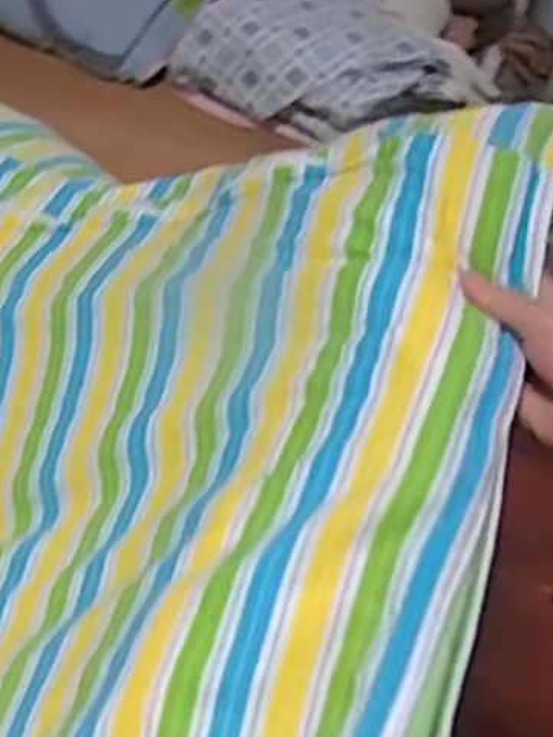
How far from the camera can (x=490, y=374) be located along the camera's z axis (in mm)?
533

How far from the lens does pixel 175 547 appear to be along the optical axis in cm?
54.3

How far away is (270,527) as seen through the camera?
51.5 cm

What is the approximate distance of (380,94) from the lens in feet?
3.87

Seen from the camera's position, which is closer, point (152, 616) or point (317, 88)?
point (152, 616)

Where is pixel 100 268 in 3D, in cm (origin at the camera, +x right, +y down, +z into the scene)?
(-11.8, -6.6, 69.7)

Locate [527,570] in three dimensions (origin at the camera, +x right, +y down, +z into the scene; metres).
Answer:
(0.286, 0.232, 1.234)

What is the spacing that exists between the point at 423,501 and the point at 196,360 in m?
0.17

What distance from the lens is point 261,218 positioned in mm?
640

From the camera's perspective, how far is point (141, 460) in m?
0.61

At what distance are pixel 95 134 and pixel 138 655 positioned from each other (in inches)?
36.49

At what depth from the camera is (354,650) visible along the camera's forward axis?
1.579ft

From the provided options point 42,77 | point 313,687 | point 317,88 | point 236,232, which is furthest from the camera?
point 42,77

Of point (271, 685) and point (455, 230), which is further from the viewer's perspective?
point (455, 230)

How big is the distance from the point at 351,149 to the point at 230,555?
275mm

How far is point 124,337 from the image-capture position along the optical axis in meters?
0.65

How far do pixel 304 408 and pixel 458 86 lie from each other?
0.86 metres

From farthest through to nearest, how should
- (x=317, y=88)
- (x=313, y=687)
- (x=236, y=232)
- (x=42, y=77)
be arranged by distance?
(x=42, y=77), (x=317, y=88), (x=236, y=232), (x=313, y=687)

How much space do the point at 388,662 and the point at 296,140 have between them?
32.87 inches

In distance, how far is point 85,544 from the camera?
1.993 feet

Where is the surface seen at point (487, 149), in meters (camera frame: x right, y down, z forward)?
(0.121, -0.125, 0.616)

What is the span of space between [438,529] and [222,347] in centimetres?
17.4

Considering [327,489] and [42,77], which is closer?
[327,489]
